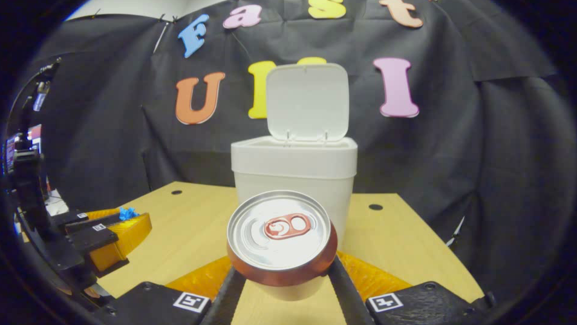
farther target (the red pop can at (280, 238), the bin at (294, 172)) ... The bin.
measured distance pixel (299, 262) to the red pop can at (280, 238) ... 0.019 metres.
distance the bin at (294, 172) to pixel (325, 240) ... 0.177 metres.
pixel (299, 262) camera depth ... 0.085 metres.
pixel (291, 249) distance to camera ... 0.092 metres.
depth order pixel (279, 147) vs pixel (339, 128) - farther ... Pixel (339, 128).
